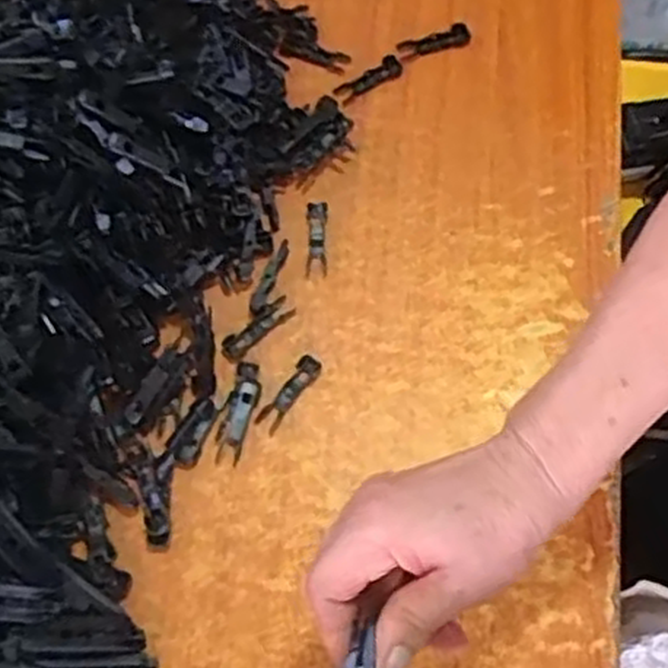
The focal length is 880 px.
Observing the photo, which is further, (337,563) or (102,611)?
(102,611)

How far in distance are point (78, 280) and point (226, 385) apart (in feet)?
0.377

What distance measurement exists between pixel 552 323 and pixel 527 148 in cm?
13.8

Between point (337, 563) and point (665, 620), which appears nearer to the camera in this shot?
point (337, 563)

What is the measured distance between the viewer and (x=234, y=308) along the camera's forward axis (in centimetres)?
58.5

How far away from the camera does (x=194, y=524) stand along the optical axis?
0.533 metres

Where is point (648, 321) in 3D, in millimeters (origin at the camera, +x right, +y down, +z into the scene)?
(128, -5, 364)

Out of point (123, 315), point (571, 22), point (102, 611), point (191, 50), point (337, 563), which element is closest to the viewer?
point (337, 563)

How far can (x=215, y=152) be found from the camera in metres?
0.584

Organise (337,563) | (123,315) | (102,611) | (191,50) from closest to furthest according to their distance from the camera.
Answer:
(337,563), (102,611), (123,315), (191,50)

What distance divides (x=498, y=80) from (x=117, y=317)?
0.332 meters

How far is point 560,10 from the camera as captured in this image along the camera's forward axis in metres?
0.682

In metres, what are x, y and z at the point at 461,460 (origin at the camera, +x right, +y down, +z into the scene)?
(0.055, 0.055, 0.385)

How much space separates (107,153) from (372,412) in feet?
0.770

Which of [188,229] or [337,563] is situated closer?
[337,563]

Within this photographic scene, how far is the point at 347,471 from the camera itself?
54.5 centimetres

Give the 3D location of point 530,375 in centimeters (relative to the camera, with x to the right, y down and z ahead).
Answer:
(12.6, 2.7, 57.1)

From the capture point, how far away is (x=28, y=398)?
509mm

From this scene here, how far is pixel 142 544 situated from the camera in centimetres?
52.8

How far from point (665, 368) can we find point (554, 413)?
0.155 feet

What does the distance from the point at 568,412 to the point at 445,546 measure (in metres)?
0.076

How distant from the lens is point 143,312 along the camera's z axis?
56.6 cm

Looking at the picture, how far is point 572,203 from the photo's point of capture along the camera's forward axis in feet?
2.031
